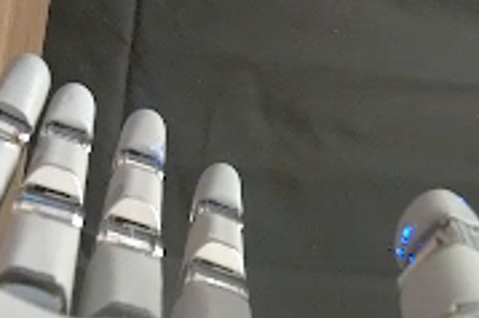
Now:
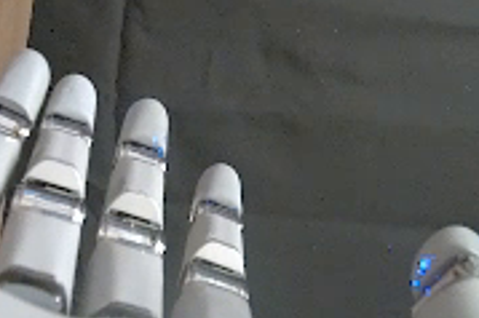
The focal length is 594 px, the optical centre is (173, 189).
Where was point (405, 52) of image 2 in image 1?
[400, 108]
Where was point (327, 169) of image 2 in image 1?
[327, 222]
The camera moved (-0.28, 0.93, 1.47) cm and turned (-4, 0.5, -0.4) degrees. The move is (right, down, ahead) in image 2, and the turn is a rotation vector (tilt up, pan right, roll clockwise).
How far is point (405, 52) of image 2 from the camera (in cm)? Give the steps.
Match in image 1: (400, 108)
Lens distortion: small, but non-square pixels can throw off triangulation
Depth ≈ 61.9 cm
